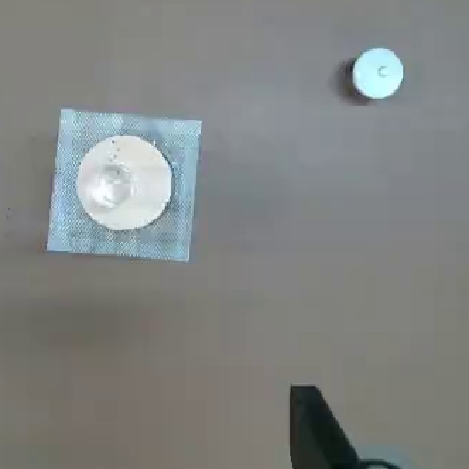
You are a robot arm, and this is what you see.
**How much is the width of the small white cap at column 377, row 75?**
To grasp the small white cap at column 377, row 75, the gripper must open about 5.2 cm.

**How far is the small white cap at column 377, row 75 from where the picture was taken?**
The small white cap at column 377, row 75 sits 56.3 cm from the camera.

